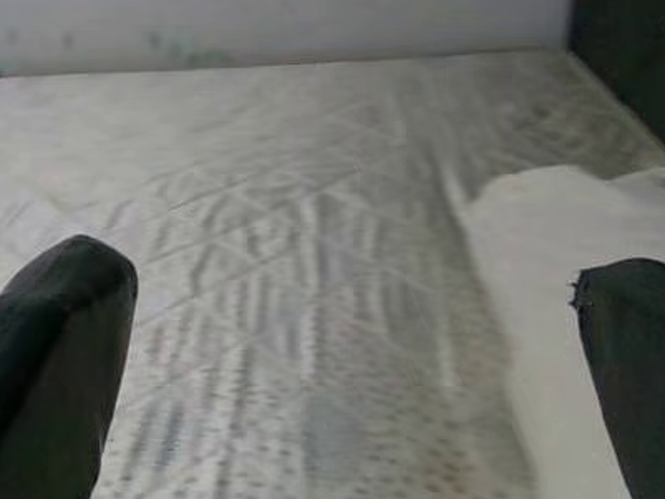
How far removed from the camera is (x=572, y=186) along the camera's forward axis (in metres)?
0.660

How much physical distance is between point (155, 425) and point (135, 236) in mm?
330

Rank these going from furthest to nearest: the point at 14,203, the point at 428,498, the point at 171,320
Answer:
the point at 14,203 → the point at 171,320 → the point at 428,498

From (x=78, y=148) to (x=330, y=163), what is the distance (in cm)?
42.7

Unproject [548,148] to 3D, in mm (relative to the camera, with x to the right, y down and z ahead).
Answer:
(319, -151, 1017)

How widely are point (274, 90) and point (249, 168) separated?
0.321 m

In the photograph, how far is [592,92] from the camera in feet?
3.858

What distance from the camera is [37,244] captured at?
854mm

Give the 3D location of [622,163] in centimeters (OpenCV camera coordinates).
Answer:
(40.8, -12.2, 97.0)

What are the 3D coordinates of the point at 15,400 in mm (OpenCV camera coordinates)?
(-29, 14, 60)

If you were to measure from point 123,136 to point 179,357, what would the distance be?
0.580 meters

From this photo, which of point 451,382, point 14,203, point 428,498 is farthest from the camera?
point 14,203

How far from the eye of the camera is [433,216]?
0.875m

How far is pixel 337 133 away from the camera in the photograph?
1.095 metres

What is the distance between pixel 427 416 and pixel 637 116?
708 millimetres

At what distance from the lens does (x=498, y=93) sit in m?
1.196

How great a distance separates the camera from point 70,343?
7.1 centimetres

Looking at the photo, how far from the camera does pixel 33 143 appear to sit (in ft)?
3.684

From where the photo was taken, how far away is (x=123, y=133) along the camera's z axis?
1138mm

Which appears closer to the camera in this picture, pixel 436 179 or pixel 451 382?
pixel 451 382

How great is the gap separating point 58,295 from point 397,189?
87.4cm

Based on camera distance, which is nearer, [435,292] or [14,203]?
[435,292]

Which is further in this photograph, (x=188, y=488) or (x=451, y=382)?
(x=451, y=382)
